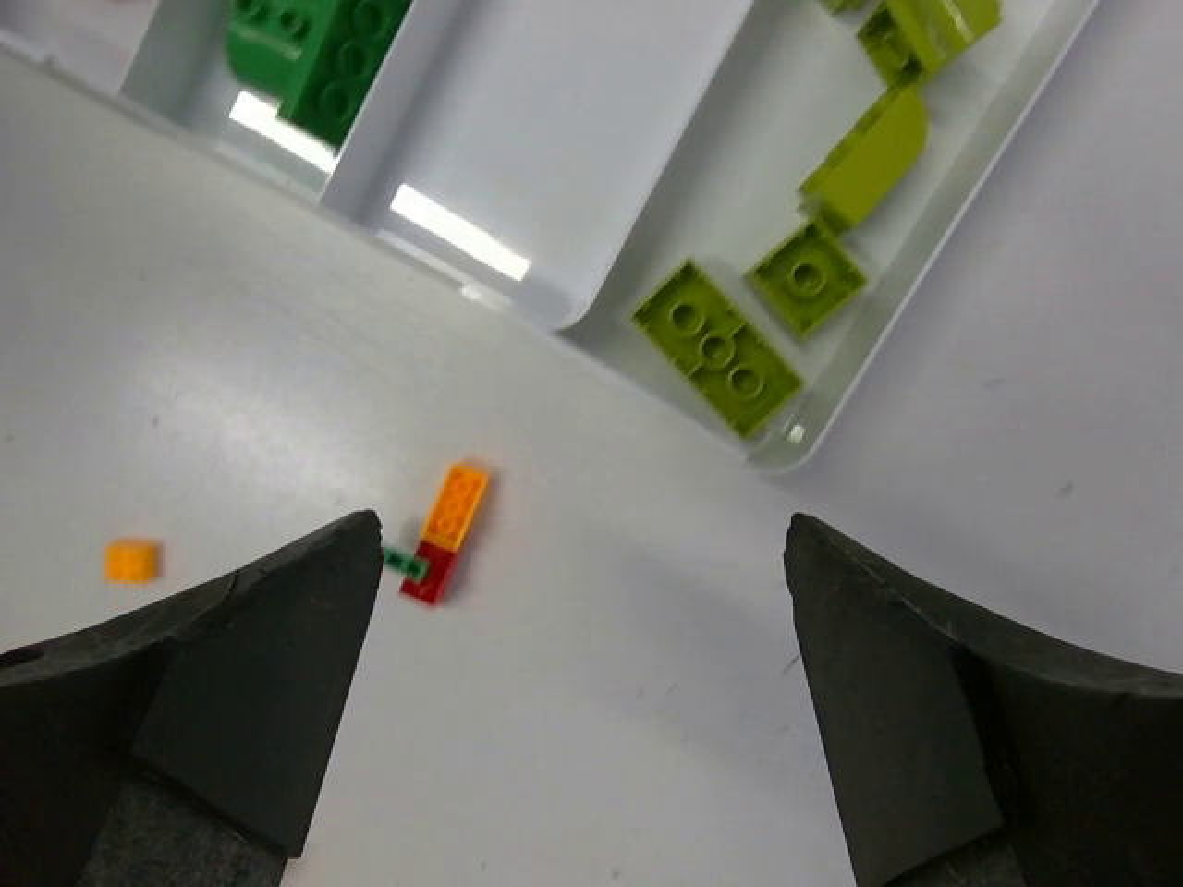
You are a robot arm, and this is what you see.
The red lego at [429, 592] doesn't move. Which way, right or left, does the lime green brick at [688, 318] need to travel in the image to reach it?
A. left
B. right
Answer: A. left
Is the lime green brick at [688, 318] narrow enough to be grasped by fingers that can open only to 10 mm?
A. No
B. Yes
Answer: A. No
Regarding the picture, is the red lego at [429, 592] down or up from the lime green brick at [688, 318]?
A. up
B. down
Answer: B. down
